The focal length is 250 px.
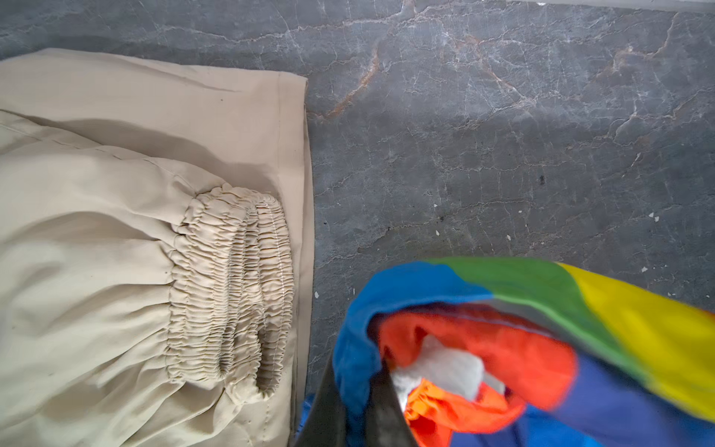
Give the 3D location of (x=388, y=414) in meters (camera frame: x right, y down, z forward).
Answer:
(0.008, 0.048, 0.064)

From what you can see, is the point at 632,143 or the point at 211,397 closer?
the point at 211,397

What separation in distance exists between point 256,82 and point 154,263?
0.452ft

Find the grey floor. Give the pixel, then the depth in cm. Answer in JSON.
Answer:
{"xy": [503, 135], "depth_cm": 24.7}

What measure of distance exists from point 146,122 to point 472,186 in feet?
0.95

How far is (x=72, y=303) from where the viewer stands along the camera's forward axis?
158 mm

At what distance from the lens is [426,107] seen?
0.24 m

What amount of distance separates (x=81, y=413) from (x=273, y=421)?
12.2 centimetres

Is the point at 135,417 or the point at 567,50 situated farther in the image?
the point at 567,50

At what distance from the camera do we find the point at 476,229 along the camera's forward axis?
0.24 m

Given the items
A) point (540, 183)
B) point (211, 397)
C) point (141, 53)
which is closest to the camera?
point (211, 397)

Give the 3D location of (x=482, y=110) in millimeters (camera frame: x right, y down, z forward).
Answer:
(124, -95, 245)

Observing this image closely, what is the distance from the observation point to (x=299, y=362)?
0.715ft

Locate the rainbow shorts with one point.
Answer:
(542,340)

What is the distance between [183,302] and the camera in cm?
16.9

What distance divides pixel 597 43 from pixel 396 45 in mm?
218

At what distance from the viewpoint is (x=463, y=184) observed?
240 mm

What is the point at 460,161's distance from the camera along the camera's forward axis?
0.790 ft

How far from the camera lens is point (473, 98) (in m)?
0.24
